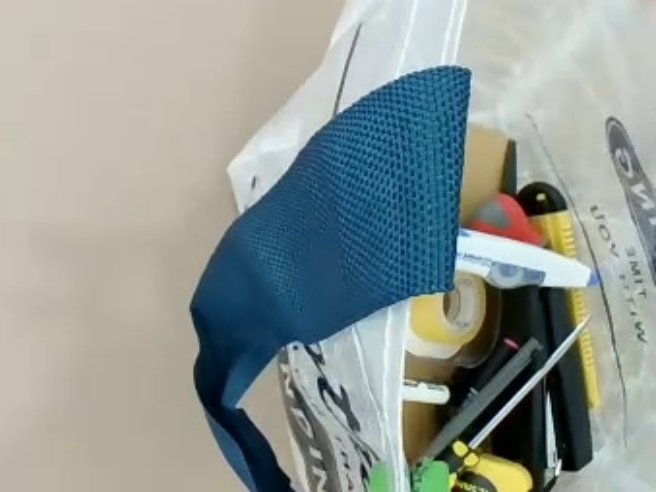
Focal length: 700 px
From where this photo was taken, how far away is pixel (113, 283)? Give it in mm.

I'd estimate 402 mm.

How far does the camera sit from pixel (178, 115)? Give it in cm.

41.6 cm or so.

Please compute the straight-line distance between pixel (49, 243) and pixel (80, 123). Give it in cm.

Close to 7.4 cm.

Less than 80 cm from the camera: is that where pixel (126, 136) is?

yes

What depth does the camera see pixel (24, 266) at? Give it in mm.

It's roughly 396 mm from the lens.

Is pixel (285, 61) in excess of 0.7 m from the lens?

no

